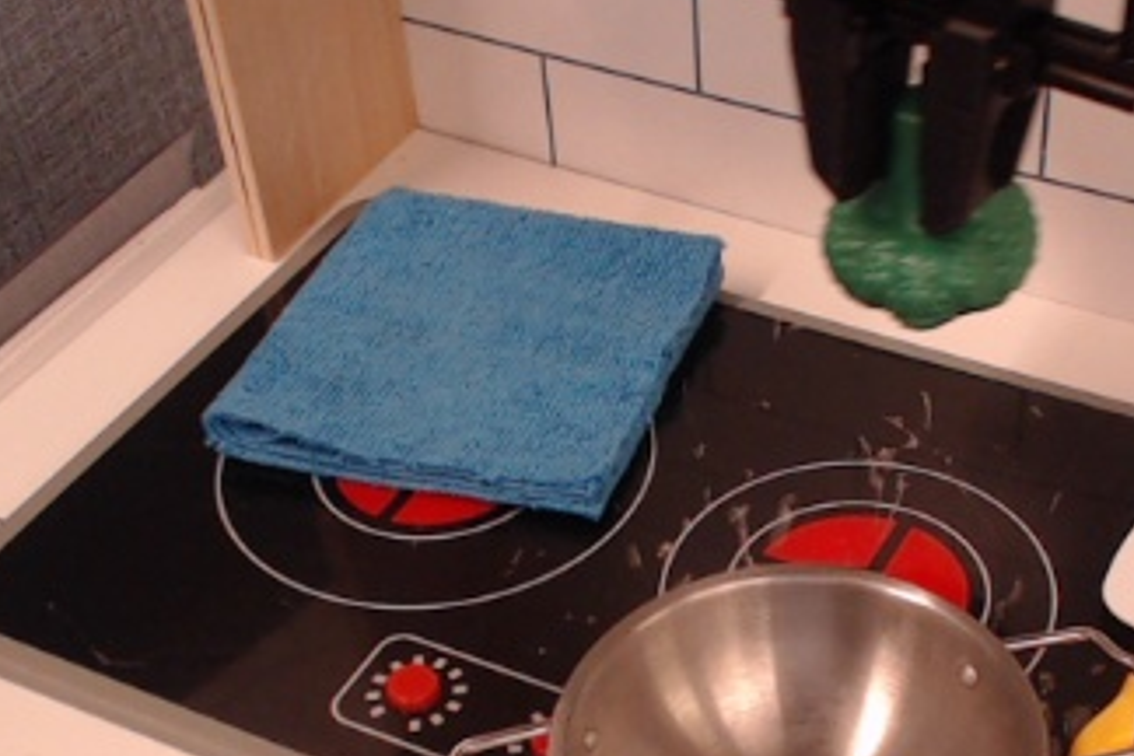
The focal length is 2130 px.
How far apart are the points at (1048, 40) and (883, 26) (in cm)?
3.8
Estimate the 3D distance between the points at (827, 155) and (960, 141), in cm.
3.6
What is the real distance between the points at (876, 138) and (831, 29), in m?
0.038
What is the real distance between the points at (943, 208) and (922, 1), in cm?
4.2
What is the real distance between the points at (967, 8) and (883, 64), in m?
0.041
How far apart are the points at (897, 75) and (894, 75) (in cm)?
0.2
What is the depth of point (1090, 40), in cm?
41.3
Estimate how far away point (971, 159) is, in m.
0.432
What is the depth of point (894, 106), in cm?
46.5
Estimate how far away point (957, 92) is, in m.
0.422
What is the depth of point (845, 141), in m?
0.452
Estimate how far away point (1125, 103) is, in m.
0.413
